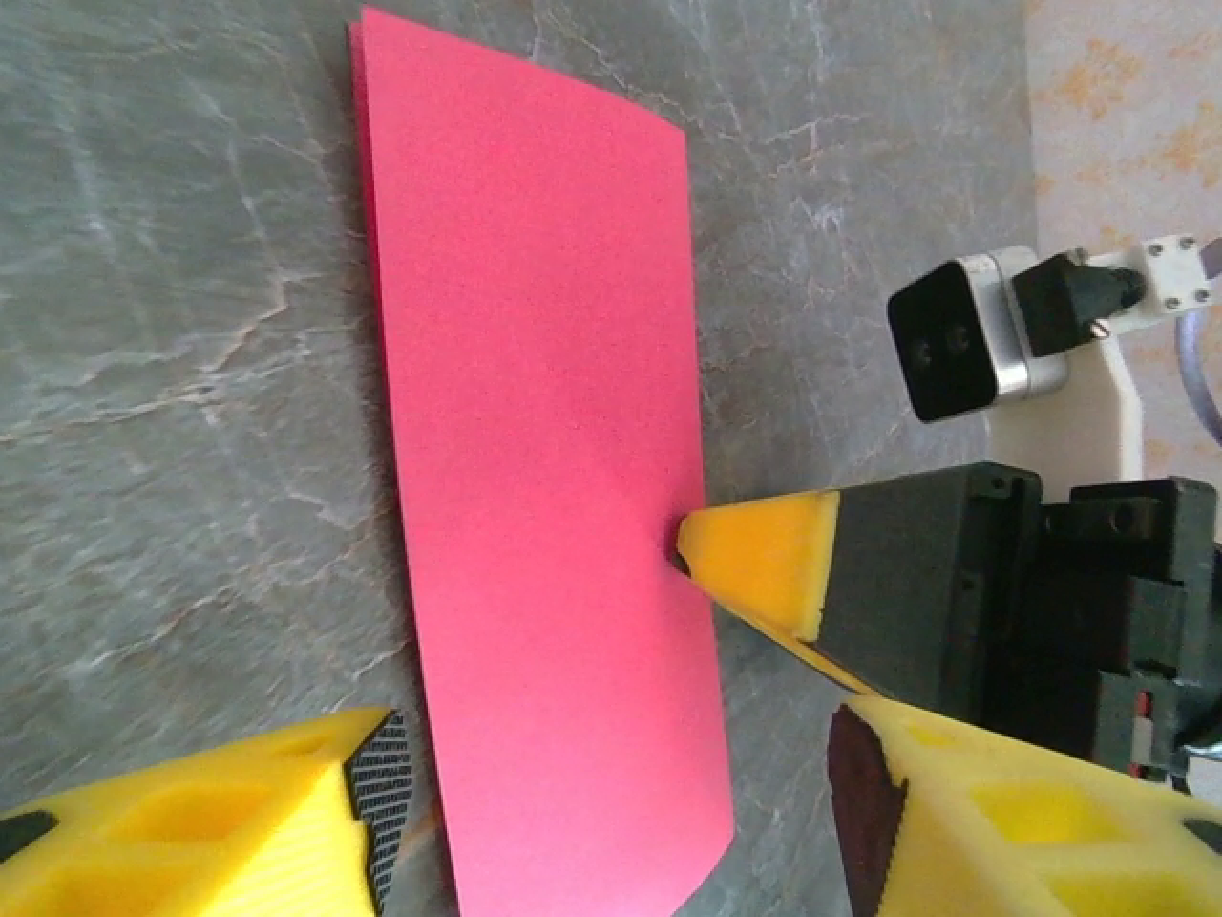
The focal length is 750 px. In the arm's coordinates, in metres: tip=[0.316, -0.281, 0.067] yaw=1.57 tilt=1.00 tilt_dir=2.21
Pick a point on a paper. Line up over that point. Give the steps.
Paper: pixel (527, 195)
Going straight down, the gripper lands at: (369, 682)
Offset right in the image ≈ 0.032 m
Offset up in the image ≈ 0.094 m
Image right, in the arm's axes = (cos(yaw), sin(yaw)) = (cos(1.57), sin(1.57)) = (0.001, 1.000)
Image up, in the arm's axes = (-sin(yaw), cos(yaw)) = (-1.000, 0.001)
Move = offset right × image right + offset up × image up = 0.032 × (0.001, 1.000) + 0.094 × (-1.000, 0.001) = (-0.094, 0.032) m
Goal = tip + move = (0.316, -0.281) + (-0.094, 0.032) = (0.222, -0.249) m
Length of the move = √((-0.094)² + 0.032²) = 0.099 m
Already lined up (within 0.02 m)? 0.099 ≥ 0.02, so no
